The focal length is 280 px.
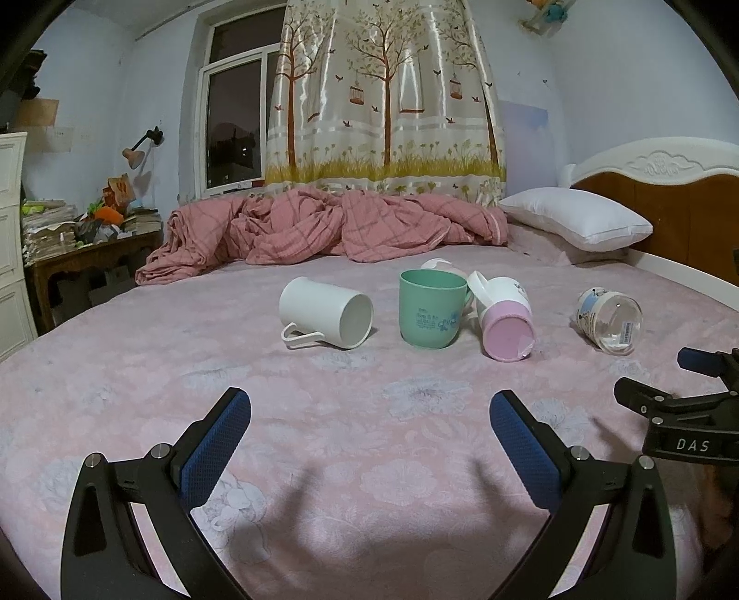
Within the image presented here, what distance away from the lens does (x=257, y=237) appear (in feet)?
3.419

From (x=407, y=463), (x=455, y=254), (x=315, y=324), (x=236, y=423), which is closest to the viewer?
(x=236, y=423)

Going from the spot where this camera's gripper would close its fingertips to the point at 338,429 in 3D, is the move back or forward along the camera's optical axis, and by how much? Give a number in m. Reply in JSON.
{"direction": "forward", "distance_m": 0.079}

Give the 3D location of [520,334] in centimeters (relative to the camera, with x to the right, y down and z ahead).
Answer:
(16.9, 2.9, 28.2)

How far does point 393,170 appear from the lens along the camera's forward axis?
1224mm

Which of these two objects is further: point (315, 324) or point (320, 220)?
point (320, 220)

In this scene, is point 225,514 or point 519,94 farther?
point 519,94

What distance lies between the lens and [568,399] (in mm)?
204

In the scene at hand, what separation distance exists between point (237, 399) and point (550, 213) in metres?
1.066

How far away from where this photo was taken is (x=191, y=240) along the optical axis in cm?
88.5

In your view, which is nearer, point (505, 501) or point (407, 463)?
point (505, 501)

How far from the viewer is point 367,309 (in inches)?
14.62

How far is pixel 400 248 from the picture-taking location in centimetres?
101.3

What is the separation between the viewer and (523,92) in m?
1.057

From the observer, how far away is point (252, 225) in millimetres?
1044

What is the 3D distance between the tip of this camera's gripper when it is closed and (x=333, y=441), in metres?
0.095

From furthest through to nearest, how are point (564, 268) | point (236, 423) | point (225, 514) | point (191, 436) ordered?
point (564, 268) → point (225, 514) → point (236, 423) → point (191, 436)

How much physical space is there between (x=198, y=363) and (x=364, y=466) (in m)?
0.258

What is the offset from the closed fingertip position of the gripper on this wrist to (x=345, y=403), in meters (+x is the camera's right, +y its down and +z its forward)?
(-0.020, 0.051, 0.114)

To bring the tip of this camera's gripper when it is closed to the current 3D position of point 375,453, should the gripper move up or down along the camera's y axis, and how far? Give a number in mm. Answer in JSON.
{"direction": "down", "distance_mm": 67}

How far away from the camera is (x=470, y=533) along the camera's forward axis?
0.354ft

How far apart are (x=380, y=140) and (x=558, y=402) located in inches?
53.38

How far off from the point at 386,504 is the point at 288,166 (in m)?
1.398

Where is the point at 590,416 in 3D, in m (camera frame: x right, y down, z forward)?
(0.189, 0.091, 0.173)

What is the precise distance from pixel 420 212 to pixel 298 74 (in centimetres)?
100.5

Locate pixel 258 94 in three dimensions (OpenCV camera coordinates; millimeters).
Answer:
(-664, -1299, 1261)

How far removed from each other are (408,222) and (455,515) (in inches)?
41.59
